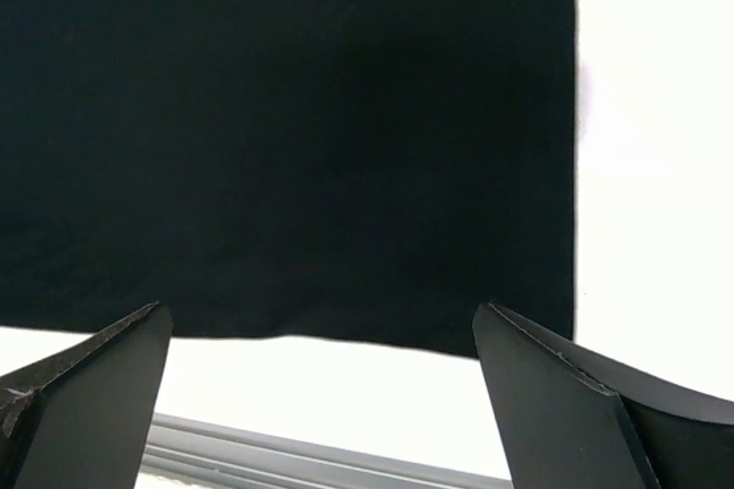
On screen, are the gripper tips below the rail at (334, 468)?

No.

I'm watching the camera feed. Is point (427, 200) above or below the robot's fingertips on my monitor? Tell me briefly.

In the image, point (427, 200) is above the robot's fingertips.

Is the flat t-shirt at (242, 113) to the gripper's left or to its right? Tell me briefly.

Left for the flat t-shirt at (242, 113).

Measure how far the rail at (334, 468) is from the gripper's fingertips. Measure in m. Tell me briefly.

0.246 m.

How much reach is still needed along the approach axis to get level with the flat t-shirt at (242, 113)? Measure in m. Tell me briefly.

About 0.112 m.

